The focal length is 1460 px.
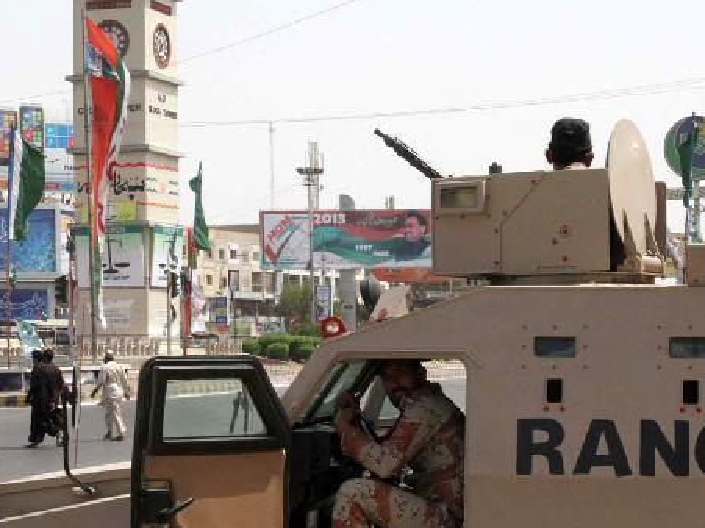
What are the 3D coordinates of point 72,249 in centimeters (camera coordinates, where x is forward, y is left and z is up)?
(6304, 1214, 65)

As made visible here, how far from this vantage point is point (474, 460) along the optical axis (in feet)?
18.4

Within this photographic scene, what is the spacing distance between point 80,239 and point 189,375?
2418 inches

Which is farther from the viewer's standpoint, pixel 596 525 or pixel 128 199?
pixel 128 199

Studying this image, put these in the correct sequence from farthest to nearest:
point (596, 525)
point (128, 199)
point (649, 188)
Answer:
point (128, 199)
point (649, 188)
point (596, 525)

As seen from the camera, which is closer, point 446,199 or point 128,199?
point 446,199

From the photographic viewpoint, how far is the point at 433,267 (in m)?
6.43

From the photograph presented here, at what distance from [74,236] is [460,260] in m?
60.3

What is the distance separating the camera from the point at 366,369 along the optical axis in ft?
20.4

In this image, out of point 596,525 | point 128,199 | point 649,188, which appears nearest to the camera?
point 596,525

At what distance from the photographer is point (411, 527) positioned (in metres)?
5.76

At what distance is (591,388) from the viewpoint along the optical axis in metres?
5.60

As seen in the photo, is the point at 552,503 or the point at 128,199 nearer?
the point at 552,503

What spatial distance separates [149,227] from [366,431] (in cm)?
6346

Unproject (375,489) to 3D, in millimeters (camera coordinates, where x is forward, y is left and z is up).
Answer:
(5778, -94, -900)

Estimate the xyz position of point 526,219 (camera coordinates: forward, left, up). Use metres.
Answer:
(6.22, -0.73, 0.19)

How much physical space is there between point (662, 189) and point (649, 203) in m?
0.36

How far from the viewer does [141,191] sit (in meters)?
68.8

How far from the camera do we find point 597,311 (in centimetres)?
564

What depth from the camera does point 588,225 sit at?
6.16m

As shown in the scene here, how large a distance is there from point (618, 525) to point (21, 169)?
120 feet

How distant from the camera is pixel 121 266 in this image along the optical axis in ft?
225

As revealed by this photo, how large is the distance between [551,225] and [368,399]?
112cm
